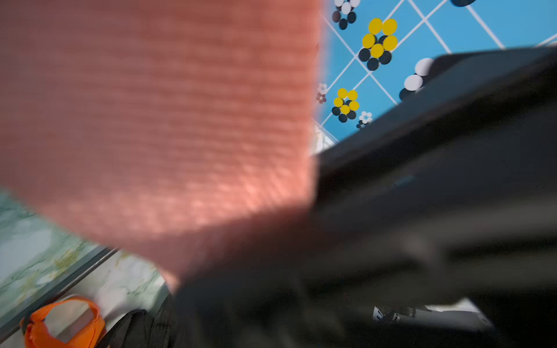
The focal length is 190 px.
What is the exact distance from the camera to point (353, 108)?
22.54 inches

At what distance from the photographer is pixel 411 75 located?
452 mm

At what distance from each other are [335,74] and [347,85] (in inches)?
1.70

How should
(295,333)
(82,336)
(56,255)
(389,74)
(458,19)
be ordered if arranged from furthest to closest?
(389,74) > (458,19) > (56,255) > (82,336) > (295,333)

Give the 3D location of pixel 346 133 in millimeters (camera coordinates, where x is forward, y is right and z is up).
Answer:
(636, 190, 93)

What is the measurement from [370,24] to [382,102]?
0.584 ft

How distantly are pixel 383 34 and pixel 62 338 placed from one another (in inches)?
27.47

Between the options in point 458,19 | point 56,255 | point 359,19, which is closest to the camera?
point 56,255

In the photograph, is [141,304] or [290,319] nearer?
[290,319]

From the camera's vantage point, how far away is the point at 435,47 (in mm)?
402

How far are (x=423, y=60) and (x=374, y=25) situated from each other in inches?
5.06

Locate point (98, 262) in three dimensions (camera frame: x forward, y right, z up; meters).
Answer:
(0.270, -0.263, -0.128)

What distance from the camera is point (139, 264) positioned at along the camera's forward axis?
0.950 feet

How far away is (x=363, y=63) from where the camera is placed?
48.9cm

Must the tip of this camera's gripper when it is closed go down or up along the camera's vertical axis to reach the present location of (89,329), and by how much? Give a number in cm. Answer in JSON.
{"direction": "down", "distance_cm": 13.8}

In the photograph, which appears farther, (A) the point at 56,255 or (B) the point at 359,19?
(B) the point at 359,19

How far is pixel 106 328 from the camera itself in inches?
9.90

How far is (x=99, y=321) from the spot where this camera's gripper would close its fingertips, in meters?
0.312

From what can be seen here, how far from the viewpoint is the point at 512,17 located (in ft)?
1.074

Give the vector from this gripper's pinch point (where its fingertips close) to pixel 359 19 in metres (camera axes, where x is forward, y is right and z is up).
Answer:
(0.346, 0.161, 0.356)

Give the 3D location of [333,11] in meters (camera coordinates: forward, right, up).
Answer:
(0.457, 0.106, 0.335)

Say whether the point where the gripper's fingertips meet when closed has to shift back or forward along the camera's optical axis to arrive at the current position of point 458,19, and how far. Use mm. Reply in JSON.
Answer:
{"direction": "forward", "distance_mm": 266}

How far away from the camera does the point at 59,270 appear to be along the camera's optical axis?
0.828ft

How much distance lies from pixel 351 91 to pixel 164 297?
22.95 inches

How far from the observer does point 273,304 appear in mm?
40

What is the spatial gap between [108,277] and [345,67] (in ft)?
2.001

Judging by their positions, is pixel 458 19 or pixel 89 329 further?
pixel 458 19
